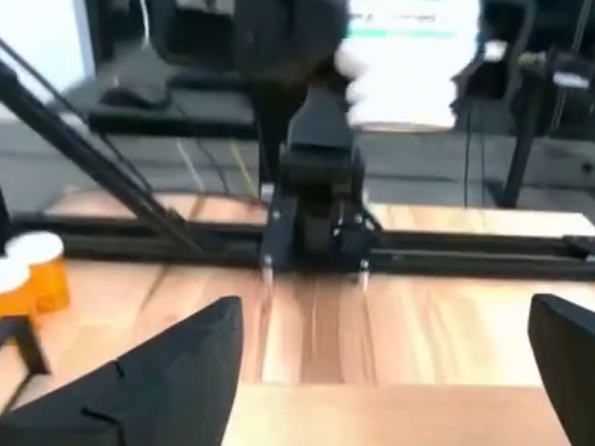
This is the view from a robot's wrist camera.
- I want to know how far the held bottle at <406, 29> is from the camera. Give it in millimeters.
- 212 mm.
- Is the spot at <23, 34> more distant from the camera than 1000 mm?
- yes
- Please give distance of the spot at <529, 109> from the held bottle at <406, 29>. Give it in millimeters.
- Looks like 2443 mm.
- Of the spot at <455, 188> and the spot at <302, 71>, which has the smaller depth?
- The spot at <302, 71> is in front.
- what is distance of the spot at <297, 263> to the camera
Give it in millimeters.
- About 557 mm.
